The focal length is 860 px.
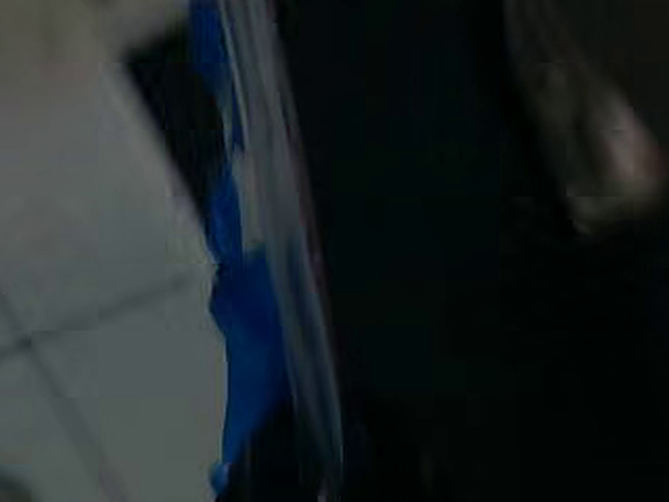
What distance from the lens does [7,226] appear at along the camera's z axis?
24.36 inches

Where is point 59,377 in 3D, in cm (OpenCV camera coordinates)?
(-22.5, 10.4, 67.5)

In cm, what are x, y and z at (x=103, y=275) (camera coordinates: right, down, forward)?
(-17.6, 1.8, 63.6)

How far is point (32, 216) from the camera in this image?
0.615 m

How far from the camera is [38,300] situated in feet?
2.118

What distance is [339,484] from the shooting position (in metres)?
0.088

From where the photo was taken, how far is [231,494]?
8.6cm

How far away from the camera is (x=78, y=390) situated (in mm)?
681

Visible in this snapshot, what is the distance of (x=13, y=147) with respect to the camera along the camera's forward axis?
0.592 metres

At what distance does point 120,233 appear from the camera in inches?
24.44

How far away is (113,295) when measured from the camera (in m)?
0.644
